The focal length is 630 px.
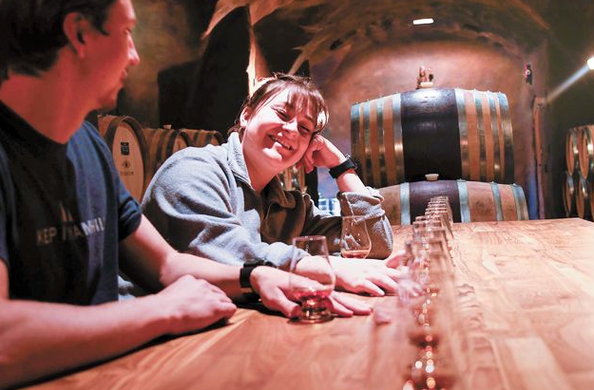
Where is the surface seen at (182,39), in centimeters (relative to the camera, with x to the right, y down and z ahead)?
(-108, -148, 597)

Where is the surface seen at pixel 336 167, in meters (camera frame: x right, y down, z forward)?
(0.17, -0.12, 2.71)

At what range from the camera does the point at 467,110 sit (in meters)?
4.60

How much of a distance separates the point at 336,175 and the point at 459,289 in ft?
3.98

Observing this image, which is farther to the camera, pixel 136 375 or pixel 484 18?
pixel 484 18

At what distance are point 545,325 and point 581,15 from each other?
26.1 feet

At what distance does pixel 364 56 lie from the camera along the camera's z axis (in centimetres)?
1154

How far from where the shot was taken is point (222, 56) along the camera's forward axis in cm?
694

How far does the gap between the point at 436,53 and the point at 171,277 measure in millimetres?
10724

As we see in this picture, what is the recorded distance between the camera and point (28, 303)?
95cm

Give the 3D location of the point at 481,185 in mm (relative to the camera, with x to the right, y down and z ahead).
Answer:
(1320, -68, 4460)

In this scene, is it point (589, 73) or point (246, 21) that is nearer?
point (246, 21)

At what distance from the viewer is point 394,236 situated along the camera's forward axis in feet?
10.0

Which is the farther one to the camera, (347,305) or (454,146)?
(454,146)

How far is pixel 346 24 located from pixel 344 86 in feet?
6.31

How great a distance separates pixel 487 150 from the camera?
455 centimetres

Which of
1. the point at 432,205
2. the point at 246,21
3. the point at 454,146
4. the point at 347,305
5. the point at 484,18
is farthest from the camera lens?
the point at 484,18

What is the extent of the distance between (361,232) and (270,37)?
7.02m

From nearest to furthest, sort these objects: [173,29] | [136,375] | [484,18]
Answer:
[136,375], [173,29], [484,18]

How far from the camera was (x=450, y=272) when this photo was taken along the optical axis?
939mm

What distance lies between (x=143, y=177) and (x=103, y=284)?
2.73 m

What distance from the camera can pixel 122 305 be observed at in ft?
3.63

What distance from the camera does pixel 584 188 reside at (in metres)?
7.57
